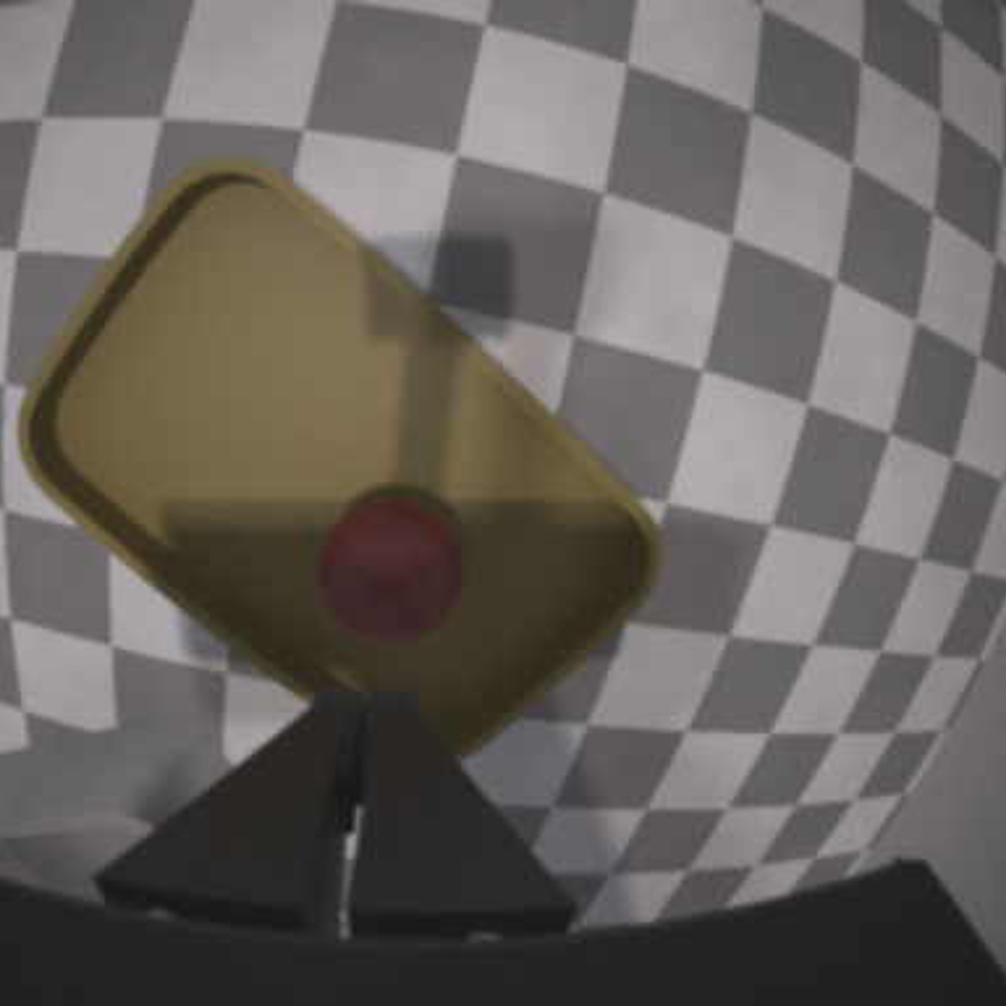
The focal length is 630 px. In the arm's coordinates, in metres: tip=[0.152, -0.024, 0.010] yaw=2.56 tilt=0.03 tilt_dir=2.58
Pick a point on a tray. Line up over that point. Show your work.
Tray: pixel (313, 417)
Where the gripper would land: (373, 631)
Error right in the picture: about -0.018 m
Error up in the picture: about 0.049 m
Picture right, in the arm's axes = (cos(yaw), sin(yaw)) = (cos(2.56), sin(2.56)) = (-0.836, 0.549)
Picture up, in the arm's axes = (-sin(yaw), cos(yaw)) = (-0.549, -0.836)
Move = error right * picture right + error up * picture up = -0.018 * (-0.836, 0.549) + 0.049 * (-0.549, -0.836) = (-0.012, -0.051) m
Target = tip + move = (0.152, -0.024) + (-0.012, -0.051) = (0.140, -0.075) m
Length of the move = sqrt((-0.012)^2 + (-0.051)^2) = 0.052 m
Lined up before moving (within 0.02 m)? 0.052 >= 0.02, so no
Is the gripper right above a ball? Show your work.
Ball: pixel (391, 569)
Where the gripper would land: (373, 631)
Error right in the picture: about 0.005 m
Error up in the picture: about 0.018 m
Picture right, in the arm's axes = (cos(yaw), sin(yaw)) = (cos(2.56), sin(2.56)) = (-0.836, 0.549)
Picture up, in the arm's axes = (-sin(yaw), cos(yaw)) = (-0.549, -0.836)
Move = error right * picture right + error up * picture up = 0.005 * (-0.836, 0.549) + 0.018 * (-0.549, -0.836) = (-0.014, -0.012) m
Target = tip + move = (0.152, -0.024) + (-0.014, -0.012) = (0.138, -0.036) m
Length of the move = sqrt((-0.014)^2 + (-0.012)^2) = 0.018 m
Lined up (within 0.02 m)? 0.018 < 0.02, so yes
